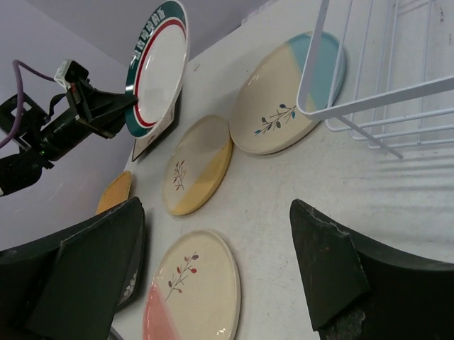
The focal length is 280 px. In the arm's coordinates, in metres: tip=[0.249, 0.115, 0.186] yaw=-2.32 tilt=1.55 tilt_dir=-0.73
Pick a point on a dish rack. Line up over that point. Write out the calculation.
Dish rack: at (402, 35)
Where the gripper would land: (362, 275)
Gap right in the picture ≈ 0.124 m
Gap up in the picture ≈ 0.238 m
Picture right, in the arm's axes = (cos(yaw), sin(yaw)) = (cos(-2.32), sin(-2.32)) = (-0.681, -0.732)
Picture up, in the arm's axes = (-sin(yaw), cos(yaw)) = (0.732, -0.681)
Move = gap right × picture right + gap up × picture up = 0.124 × (-0.681, -0.732) + 0.238 × (0.732, -0.681) = (0.090, -0.253) m
New position = tip + move = (0.249, 0.115) + (0.090, -0.253) = (0.339, -0.138) m
Length of the move = √(0.090² + (-0.253)²) = 0.269 m
Lined up already (within 0.02 m)? 0.269 ≥ 0.02, so no
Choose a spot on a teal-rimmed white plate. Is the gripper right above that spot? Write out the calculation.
Teal-rimmed white plate: at (158, 63)
Where the gripper would land: (362, 275)
Gap right in the picture ≈ -0.146 m
Gap up in the picture ≈ 0.315 m
Picture right, in the arm's axes = (cos(yaw), sin(yaw)) = (cos(-2.32), sin(-2.32)) = (-0.681, -0.732)
Picture up, in the arm's axes = (-sin(yaw), cos(yaw)) = (0.732, -0.681)
Move = gap right × picture right + gap up × picture up = -0.146 × (-0.681, -0.732) + 0.315 × (0.732, -0.681) = (0.330, -0.108) m
New position = tip + move = (0.249, 0.115) + (0.330, -0.108) = (0.579, 0.007) m
Length of the move = √(0.330² + (-0.108)²) = 0.347 m
Lined up (within 0.02 m)? 0.347 ≥ 0.02, so no
